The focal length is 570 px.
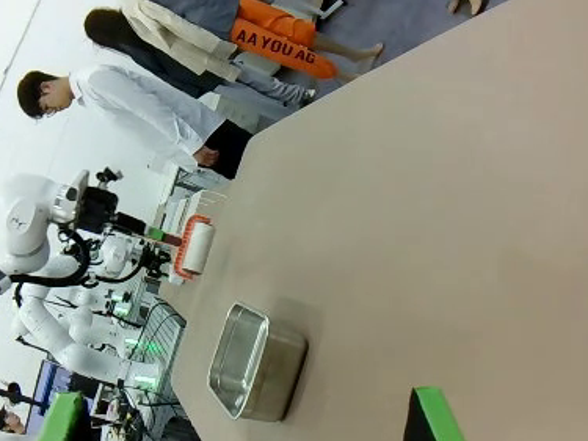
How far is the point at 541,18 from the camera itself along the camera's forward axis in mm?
439

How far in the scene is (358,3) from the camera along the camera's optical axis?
12.550 feet

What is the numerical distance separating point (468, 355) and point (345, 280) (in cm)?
23.7

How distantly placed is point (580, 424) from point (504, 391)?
0.07 metres

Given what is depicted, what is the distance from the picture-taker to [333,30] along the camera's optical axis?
4143 mm

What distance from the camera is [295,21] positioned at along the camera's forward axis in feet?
9.71

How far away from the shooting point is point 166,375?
2084 millimetres

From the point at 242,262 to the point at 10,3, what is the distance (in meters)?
3.83

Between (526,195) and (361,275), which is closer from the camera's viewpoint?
(526,195)

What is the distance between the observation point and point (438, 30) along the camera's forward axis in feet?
8.46

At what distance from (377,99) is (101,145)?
3.75 metres

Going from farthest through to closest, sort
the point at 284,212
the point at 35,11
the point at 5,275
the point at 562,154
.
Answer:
the point at 35,11, the point at 5,275, the point at 284,212, the point at 562,154

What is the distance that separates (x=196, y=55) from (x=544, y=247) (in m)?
2.87

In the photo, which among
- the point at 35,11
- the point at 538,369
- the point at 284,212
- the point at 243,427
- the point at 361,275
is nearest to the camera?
the point at 538,369

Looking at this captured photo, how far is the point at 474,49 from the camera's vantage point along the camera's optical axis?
52.7cm

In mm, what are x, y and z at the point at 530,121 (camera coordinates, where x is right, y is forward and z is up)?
(185, 415, 78)

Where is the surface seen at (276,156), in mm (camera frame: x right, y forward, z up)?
(-31, 1051, 119)

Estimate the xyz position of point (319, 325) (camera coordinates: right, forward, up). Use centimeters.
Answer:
(2.9, 63.6, -11.8)

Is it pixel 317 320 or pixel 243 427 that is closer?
pixel 317 320

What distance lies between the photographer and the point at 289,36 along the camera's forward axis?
2975 mm

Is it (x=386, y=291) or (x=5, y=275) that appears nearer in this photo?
(x=386, y=291)

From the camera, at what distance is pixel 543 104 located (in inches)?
15.99

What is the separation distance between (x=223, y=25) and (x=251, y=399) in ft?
8.35
